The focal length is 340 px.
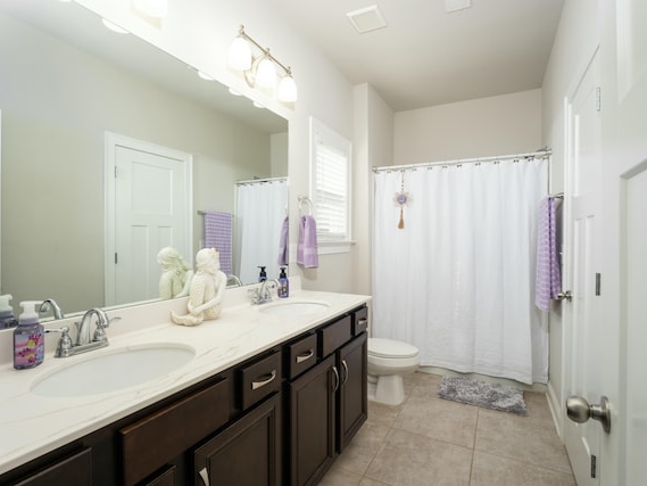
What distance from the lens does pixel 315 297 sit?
6.82 feet

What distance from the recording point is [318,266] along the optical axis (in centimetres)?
253

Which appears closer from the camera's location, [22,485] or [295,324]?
[22,485]

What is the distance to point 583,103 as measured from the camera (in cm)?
154

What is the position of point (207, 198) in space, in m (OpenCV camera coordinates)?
(-0.57, -0.22, 1.66)

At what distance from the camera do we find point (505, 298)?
105 inches

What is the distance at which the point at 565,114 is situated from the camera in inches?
74.2

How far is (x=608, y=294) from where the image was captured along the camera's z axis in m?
0.58

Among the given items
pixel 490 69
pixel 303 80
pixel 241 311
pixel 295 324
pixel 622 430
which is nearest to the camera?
pixel 622 430

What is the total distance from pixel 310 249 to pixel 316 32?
1.51m

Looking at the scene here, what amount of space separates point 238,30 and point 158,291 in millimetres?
1420

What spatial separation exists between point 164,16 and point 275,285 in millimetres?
1409

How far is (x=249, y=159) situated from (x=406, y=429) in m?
1.90

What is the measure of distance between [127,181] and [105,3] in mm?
633

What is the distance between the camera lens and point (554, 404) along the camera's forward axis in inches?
88.0

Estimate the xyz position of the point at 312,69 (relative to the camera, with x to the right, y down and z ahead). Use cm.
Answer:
(-8, -126, 245)

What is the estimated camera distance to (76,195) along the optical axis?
116cm

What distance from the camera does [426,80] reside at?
3010 mm

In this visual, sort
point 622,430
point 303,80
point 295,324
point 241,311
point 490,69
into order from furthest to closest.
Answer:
point 490,69 > point 303,80 > point 241,311 > point 295,324 > point 622,430

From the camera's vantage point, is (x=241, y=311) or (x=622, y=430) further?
(x=241, y=311)

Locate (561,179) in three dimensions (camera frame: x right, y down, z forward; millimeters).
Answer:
(1497, -400, 2081)

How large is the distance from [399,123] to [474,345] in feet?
8.03

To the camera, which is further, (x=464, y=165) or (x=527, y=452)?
(x=464, y=165)
